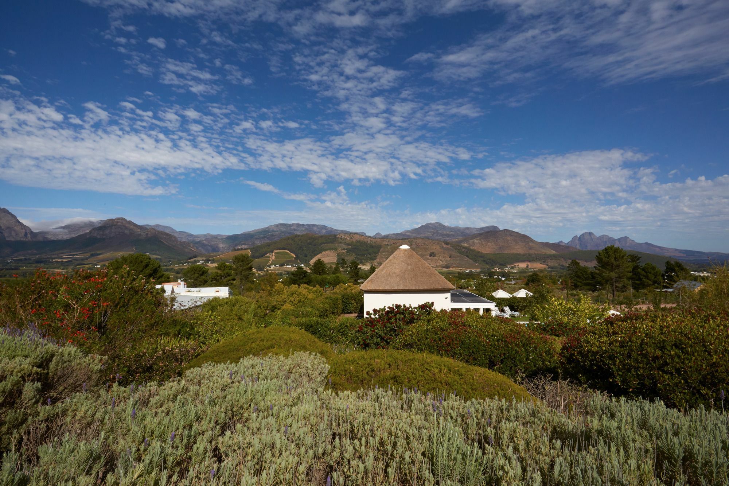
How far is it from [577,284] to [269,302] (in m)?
53.4

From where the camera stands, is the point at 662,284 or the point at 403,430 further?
the point at 662,284

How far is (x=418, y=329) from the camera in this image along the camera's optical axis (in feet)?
26.9

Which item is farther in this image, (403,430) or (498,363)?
(498,363)

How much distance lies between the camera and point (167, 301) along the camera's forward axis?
37.6ft

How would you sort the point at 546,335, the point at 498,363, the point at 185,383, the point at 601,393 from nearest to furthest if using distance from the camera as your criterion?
the point at 185,383
the point at 601,393
the point at 498,363
the point at 546,335

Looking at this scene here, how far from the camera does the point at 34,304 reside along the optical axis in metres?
7.81

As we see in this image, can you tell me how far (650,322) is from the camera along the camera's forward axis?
16.9 ft

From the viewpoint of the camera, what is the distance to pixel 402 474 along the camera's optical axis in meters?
2.22

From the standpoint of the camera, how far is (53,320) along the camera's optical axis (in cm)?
723

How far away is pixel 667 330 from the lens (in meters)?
4.57

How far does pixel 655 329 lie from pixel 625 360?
624 millimetres

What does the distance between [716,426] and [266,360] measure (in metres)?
5.18

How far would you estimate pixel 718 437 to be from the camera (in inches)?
85.0

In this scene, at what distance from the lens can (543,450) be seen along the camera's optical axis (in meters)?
2.20

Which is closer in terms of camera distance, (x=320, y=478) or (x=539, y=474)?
(x=539, y=474)

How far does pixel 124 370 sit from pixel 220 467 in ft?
14.9

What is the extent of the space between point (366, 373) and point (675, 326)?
4.44 metres

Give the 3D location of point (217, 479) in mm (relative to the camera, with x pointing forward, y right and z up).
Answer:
(2080, -914, -1470)

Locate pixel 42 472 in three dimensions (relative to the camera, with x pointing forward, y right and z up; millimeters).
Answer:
(1794, -1728, -1229)

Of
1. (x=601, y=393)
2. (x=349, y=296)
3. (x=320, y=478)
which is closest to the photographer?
(x=320, y=478)

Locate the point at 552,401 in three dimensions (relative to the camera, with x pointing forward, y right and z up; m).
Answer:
(5.03, 2.82, -2.39)

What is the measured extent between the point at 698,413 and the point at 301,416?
330cm
